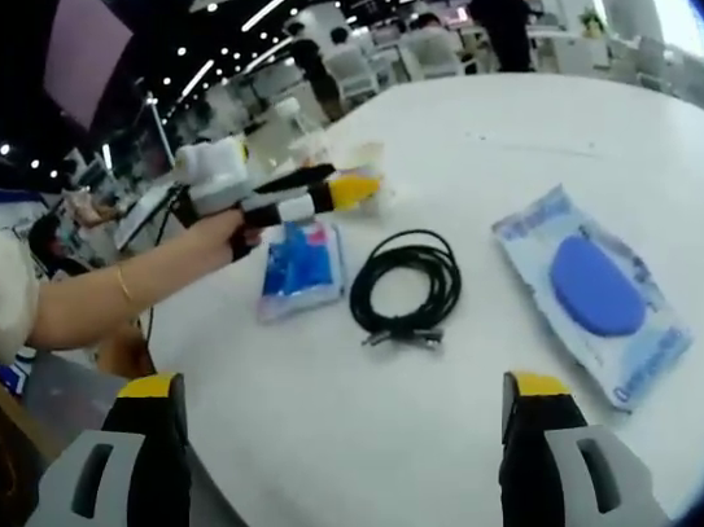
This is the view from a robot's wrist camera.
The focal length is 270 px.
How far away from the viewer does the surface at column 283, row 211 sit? Roughly 23.6 cm.
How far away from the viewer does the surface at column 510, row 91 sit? Roughly 52.5 cm.
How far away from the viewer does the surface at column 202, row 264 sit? Roughly 24.6 cm.
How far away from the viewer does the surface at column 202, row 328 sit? Roughly 33.6 cm.
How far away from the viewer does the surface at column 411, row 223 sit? Roughly 31.8 cm.
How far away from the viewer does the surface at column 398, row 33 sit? Roughly 241.4 cm.
